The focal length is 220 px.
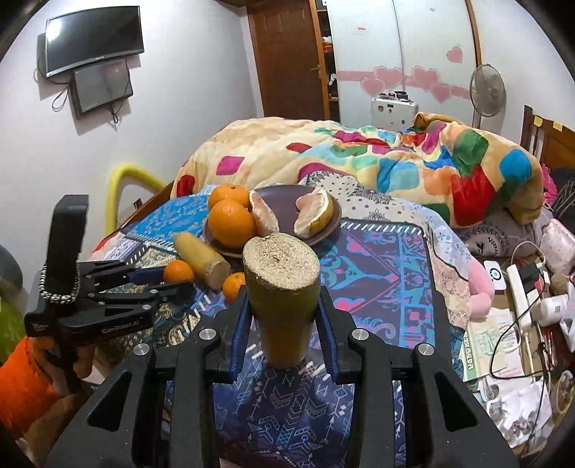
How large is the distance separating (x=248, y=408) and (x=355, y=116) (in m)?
2.161

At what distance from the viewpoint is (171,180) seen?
1515mm

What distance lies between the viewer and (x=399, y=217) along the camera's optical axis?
0.291 meters

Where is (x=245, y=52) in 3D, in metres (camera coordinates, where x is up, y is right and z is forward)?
(2.346, -0.445, 2.037)

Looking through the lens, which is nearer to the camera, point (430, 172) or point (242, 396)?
point (242, 396)

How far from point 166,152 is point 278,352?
1.710 metres

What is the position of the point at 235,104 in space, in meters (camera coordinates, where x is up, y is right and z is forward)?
(1.501, -0.513, 2.136)

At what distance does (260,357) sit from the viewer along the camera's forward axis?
16.5 centimetres

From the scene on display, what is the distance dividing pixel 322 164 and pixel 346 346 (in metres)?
0.497

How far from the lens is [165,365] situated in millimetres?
61

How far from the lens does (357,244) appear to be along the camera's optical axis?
265 millimetres

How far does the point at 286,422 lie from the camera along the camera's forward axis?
0.389ft

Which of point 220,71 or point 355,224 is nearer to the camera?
point 355,224

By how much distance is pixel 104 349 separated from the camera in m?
0.172

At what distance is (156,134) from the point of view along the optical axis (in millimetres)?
1282

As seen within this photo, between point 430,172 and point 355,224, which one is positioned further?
point 430,172

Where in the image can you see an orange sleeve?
(22, 385)

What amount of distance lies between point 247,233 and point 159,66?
1.751 metres
